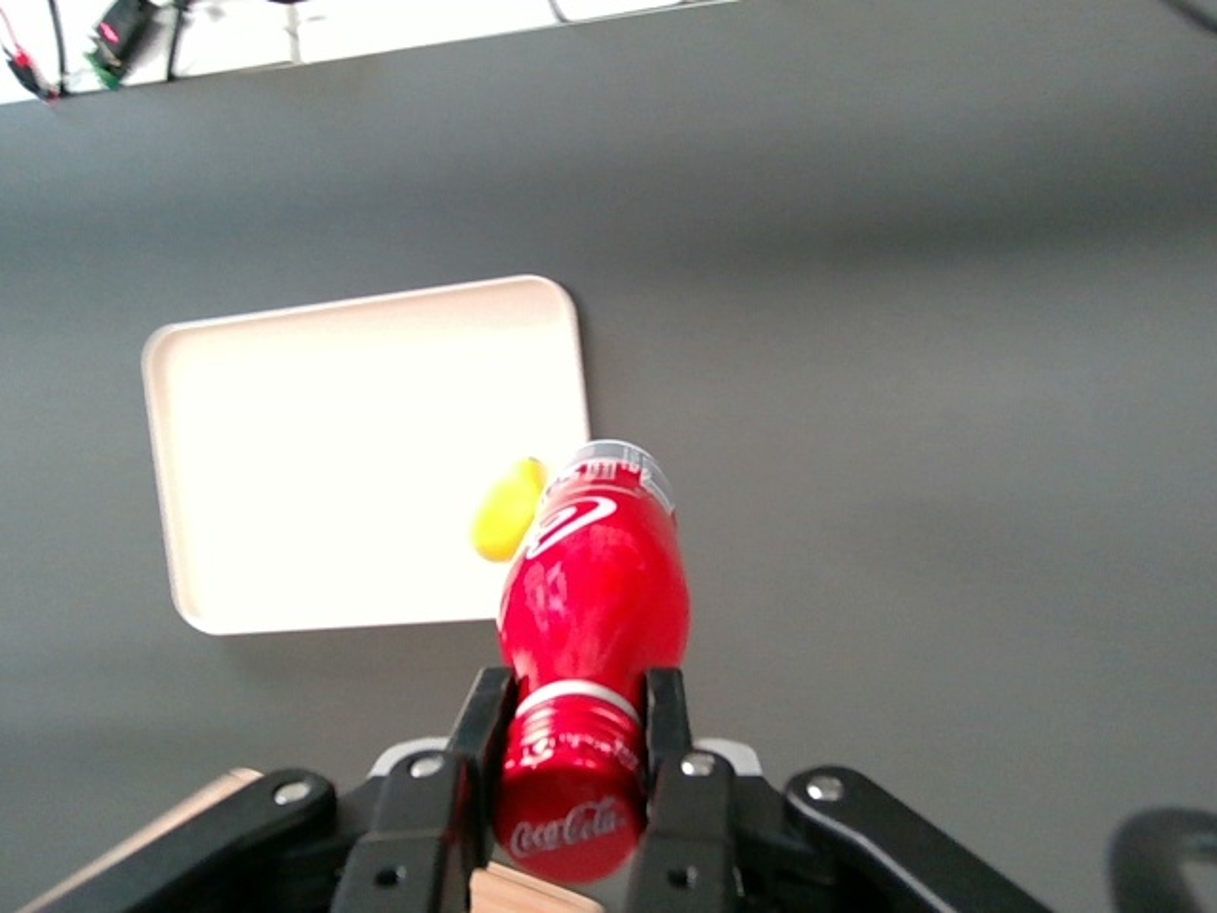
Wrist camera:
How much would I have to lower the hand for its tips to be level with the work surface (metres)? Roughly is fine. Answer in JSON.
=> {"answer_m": 0.41}
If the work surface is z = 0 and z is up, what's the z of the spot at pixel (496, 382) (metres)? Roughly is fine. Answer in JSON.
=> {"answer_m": 0.00}
